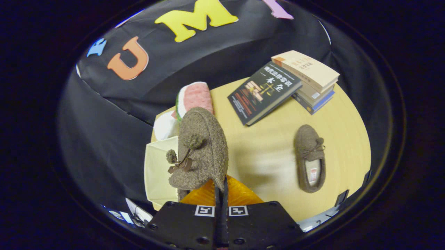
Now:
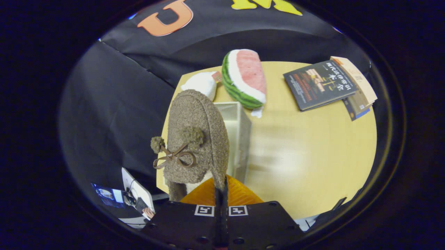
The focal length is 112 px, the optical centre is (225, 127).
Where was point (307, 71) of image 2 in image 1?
[246, 86]
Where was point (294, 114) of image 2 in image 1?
[243, 131]
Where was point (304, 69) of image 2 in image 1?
[243, 85]
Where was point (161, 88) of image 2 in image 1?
[142, 127]
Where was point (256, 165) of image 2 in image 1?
hidden
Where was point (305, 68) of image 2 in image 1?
[245, 83]
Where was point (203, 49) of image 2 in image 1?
[165, 89]
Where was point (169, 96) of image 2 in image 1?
[149, 134]
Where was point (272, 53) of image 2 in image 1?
[222, 78]
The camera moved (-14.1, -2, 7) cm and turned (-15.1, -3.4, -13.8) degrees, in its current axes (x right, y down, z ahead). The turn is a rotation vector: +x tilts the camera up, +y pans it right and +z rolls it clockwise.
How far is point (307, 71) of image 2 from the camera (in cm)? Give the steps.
Match in image 1: (246, 86)
Lens distortion: too large to triangulate
Depth: about 27.6 cm
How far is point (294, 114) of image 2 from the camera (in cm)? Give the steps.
Match in image 1: (243, 131)
Lens distortion: too large to triangulate
Depth: about 33.3 cm
